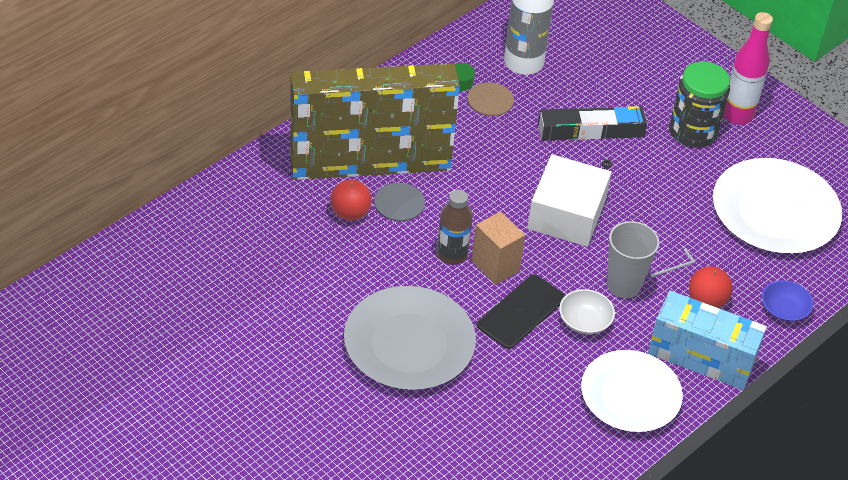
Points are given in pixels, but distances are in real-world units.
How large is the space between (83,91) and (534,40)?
89.3 centimetres

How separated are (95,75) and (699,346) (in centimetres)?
103.3

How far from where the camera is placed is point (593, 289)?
9.647 ft

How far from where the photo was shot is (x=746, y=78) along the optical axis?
10.309ft

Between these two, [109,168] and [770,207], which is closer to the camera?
[109,168]

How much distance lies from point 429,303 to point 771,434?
66.3 cm

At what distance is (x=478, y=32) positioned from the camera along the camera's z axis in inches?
131.80

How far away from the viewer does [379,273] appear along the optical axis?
9.626 ft

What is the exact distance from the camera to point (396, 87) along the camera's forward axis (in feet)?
9.629

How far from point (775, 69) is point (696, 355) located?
77.90 inches

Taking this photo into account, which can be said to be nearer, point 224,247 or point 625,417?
point 625,417

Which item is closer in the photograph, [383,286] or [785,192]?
[383,286]

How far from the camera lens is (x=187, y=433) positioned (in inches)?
106.18

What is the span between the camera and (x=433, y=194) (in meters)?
3.061

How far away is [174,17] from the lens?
108.83 inches

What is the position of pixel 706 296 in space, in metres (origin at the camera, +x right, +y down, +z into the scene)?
(0.462, 0.092, 2.885)

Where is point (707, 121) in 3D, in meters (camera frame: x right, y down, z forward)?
(0.502, -0.210, 3.123)
